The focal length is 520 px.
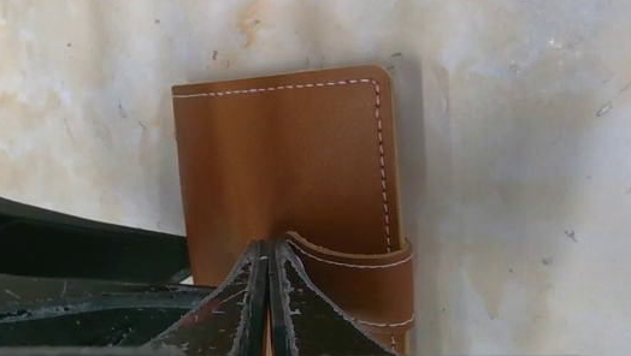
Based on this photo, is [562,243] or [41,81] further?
[41,81]

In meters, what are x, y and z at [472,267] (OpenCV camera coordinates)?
(0.041, 0.023, 0.138)

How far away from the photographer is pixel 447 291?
0.143 m

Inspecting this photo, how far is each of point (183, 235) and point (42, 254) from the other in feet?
0.171

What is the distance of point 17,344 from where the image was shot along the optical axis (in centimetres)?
11.4

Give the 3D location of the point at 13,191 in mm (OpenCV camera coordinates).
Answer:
(-155, 7, 258)

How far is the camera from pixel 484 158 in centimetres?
13.0

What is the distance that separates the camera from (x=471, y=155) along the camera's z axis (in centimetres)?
13.2

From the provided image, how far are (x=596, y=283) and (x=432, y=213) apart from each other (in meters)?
0.041

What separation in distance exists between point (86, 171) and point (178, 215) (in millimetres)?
56

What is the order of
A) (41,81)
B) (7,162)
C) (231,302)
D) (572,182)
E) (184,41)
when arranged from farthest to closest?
1. (7,162)
2. (41,81)
3. (184,41)
4. (572,182)
5. (231,302)

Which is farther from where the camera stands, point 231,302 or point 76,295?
point 76,295

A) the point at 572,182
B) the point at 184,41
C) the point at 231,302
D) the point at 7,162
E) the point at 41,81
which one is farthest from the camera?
the point at 7,162

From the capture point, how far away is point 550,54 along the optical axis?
0.387 ft

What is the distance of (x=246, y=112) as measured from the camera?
149mm

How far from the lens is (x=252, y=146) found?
15.0 centimetres

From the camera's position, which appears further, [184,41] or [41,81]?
[41,81]

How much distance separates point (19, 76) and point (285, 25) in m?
0.151

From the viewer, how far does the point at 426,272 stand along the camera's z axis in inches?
5.72

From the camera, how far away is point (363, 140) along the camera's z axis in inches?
5.23

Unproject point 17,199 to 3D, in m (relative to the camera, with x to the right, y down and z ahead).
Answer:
(-0.153, 0.011, 0.257)

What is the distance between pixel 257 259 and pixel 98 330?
1.78 inches

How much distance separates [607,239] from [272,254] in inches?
3.03
